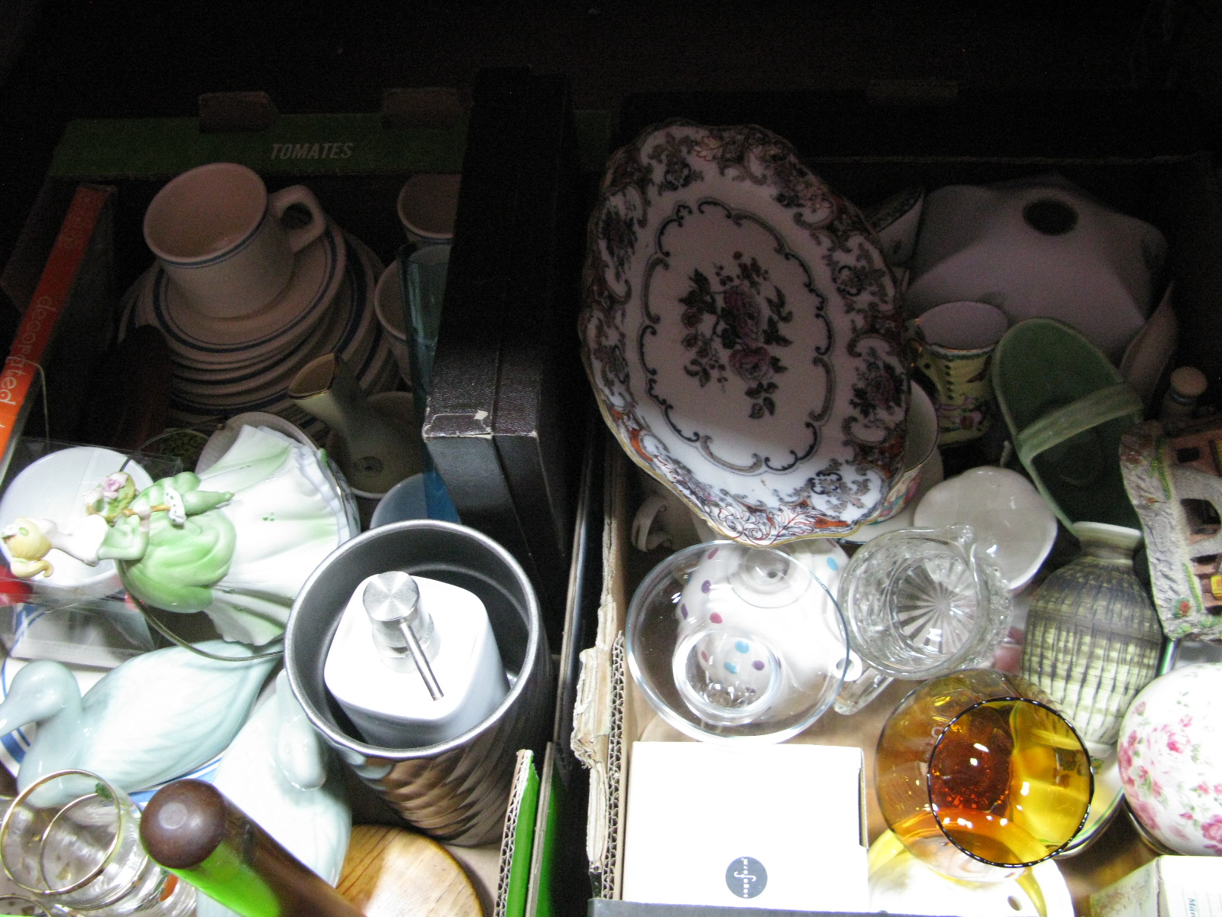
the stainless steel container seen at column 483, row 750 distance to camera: 28in
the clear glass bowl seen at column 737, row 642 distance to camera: 31in
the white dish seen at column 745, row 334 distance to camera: 32in
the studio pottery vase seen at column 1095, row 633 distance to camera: 30in
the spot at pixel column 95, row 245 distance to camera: 38in
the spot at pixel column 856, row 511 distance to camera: 31in
